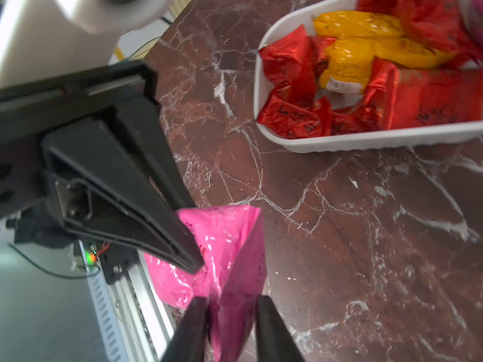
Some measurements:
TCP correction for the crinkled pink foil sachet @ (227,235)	0.2 cm left / 2.5 cm up
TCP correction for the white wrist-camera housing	4.1 cm left / 9.8 cm up
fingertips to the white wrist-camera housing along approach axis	1.7 cm
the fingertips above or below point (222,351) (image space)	above
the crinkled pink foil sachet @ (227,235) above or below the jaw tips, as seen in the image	above
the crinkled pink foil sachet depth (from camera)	9.4 cm
